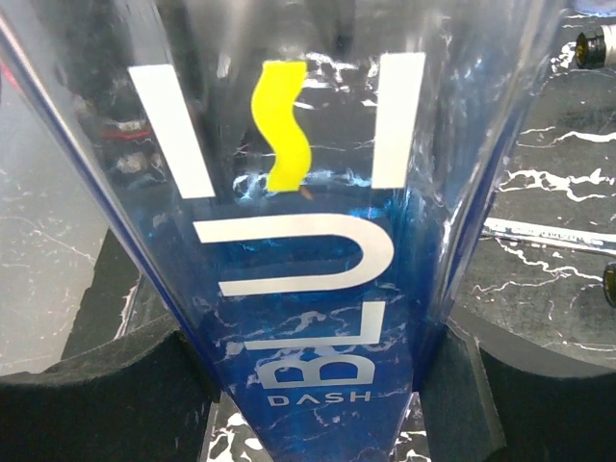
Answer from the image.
the spot at 87,115 depth estimate (millimeters) ... 52
camera range gap the spot at 8,109 over the spot at 268,194 (millimeters) ... 510
which farther the spot at 562,275 vs the spot at 464,201 ... spot at 562,275
the spot at 478,218 depth value (millimeters) ... 66
the spot at 241,300 z-depth (millimeters) ... 77
distance between the spot at 268,194 and the spot at 464,201 (millimeters) ... 30
